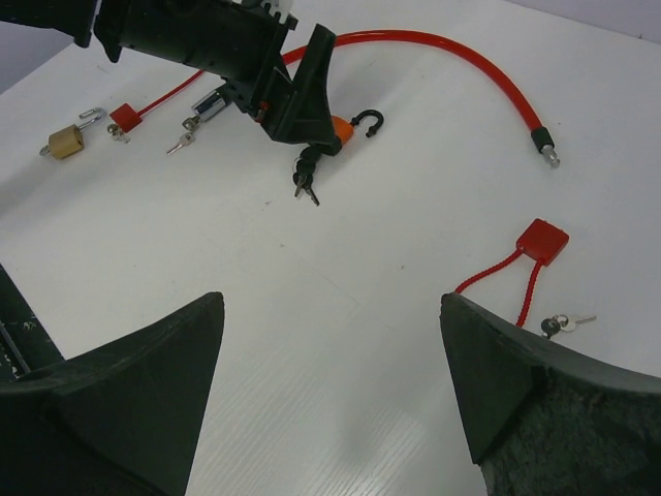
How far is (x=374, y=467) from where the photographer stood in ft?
1.05

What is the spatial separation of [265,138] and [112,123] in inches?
9.91

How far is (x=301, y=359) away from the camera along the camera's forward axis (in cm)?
37.0

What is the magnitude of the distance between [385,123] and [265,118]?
0.18 m

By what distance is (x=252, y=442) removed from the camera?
1.132 feet

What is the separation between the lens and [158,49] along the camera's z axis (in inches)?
11.73

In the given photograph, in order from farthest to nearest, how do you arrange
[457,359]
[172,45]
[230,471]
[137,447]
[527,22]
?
[527,22]
[230,471]
[172,45]
[457,359]
[137,447]

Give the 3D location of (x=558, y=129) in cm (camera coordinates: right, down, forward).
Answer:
(24.3, -13.3, 43.4)

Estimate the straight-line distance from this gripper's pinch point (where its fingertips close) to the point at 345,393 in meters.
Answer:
0.23

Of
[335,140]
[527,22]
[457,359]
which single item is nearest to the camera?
[457,359]

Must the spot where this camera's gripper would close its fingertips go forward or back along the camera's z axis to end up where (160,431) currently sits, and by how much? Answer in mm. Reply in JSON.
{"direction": "back", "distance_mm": 53}

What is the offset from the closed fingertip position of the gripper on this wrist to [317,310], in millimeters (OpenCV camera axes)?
(-15, 37, 240)

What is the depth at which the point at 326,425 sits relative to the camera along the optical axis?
0.34 m

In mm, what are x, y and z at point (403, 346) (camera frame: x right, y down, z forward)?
(61, 83, 358)

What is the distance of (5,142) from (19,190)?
119 mm

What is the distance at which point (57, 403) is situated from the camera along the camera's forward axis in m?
0.06

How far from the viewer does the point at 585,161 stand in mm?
410

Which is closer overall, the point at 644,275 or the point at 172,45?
the point at 172,45

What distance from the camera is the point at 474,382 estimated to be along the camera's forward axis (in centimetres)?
11.5

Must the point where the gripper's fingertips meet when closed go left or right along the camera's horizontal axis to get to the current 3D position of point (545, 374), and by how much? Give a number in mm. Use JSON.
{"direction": "right", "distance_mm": 41}

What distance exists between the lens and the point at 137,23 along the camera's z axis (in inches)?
10.92

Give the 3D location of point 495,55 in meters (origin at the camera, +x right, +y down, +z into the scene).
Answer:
(0.202, -0.248, 0.504)

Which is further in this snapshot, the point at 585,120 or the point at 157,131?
the point at 157,131

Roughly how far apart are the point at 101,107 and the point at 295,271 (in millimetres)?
436

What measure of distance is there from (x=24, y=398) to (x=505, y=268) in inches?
14.88

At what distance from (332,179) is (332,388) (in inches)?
8.98

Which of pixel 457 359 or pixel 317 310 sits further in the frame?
pixel 317 310
